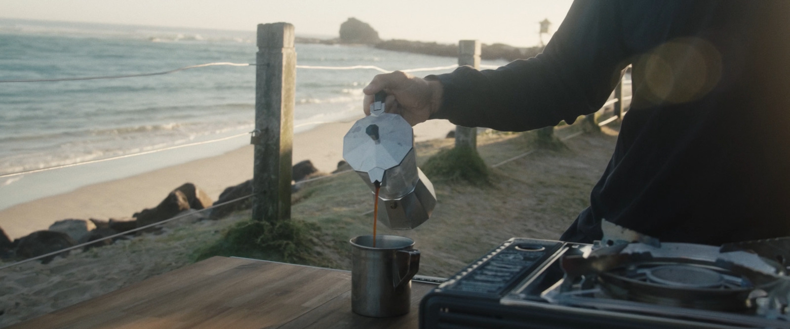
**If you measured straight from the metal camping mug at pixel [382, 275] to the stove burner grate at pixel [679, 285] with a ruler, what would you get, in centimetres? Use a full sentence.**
The metal camping mug at pixel [382, 275] and the stove burner grate at pixel [679, 285] sit about 34.6 centimetres from each other.

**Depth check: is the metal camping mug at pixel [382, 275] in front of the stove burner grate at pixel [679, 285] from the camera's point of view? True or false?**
false

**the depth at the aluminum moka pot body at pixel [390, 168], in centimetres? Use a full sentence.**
The aluminum moka pot body at pixel [390, 168] has a depth from the camera of 114.3 centimetres.

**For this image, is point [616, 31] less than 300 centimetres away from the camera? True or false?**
true

